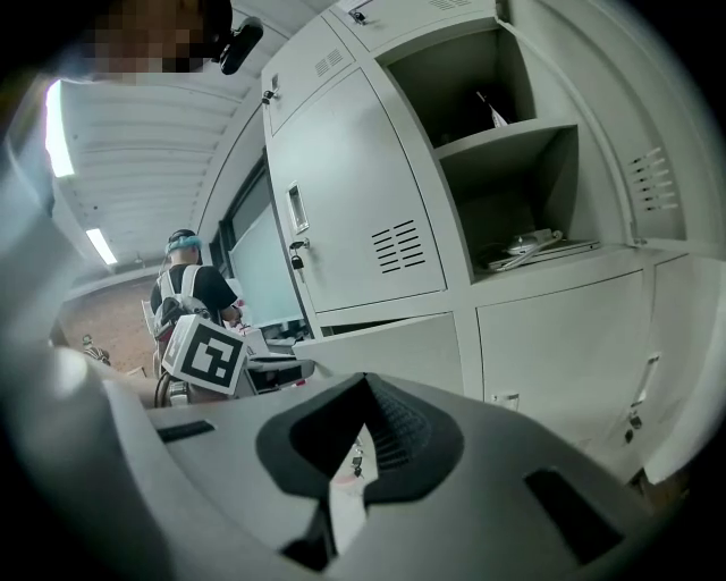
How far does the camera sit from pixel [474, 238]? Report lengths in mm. 496 millimeters
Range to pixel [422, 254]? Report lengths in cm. 21.8 centimeters
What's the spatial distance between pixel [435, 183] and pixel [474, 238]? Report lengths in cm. 41.3 centimeters
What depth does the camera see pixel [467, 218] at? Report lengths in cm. 49.4 centimeters
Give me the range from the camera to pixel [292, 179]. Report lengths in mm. 304 millimeters
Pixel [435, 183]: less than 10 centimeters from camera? No
